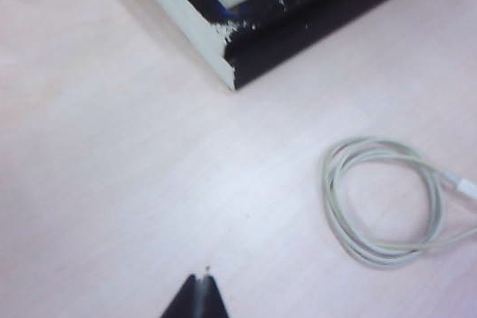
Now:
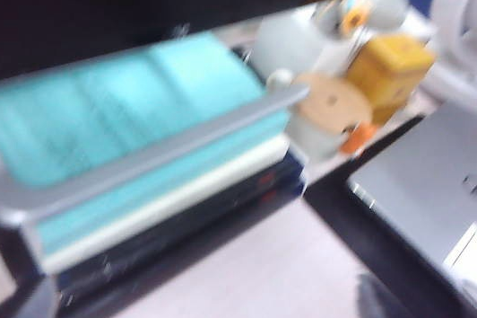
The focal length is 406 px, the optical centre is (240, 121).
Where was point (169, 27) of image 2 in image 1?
out of view
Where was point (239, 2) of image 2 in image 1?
out of view
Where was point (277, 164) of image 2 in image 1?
out of view
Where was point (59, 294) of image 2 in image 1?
[241, 22]
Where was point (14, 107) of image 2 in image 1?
out of view
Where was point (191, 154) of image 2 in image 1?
out of view
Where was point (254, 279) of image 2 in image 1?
[422, 31]
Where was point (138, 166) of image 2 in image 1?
out of view
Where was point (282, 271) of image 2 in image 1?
[452, 24]
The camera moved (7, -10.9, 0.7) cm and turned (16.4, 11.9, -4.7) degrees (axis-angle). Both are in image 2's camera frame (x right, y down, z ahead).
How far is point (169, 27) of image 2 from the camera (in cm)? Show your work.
In image 1: out of view, so can't triangulate
Depth by eye: about 29.3 cm
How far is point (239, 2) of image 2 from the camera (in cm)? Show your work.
In image 1: out of view, so can't triangulate
Depth by eye: about 32.8 cm
